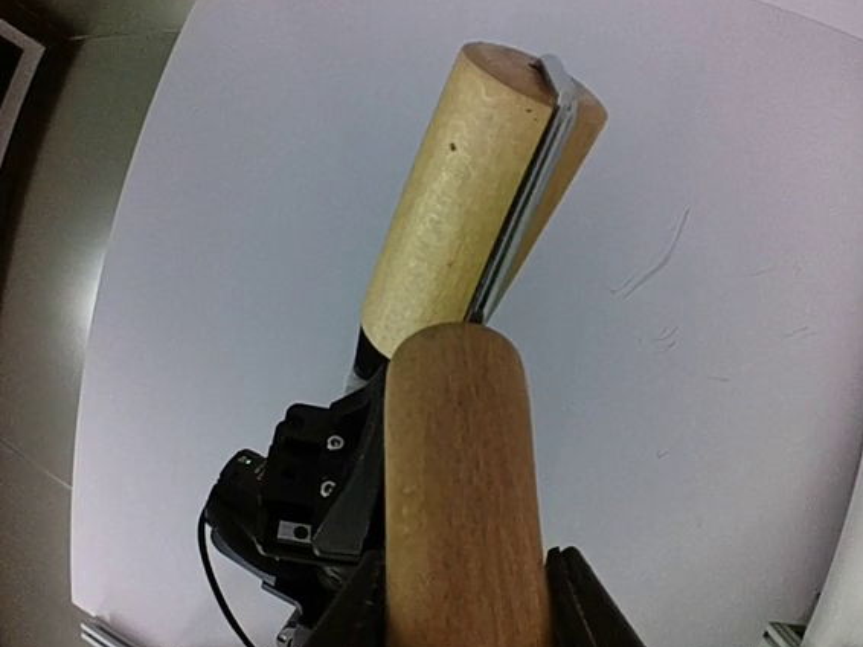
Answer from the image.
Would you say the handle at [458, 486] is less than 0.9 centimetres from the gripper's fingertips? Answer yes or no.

no

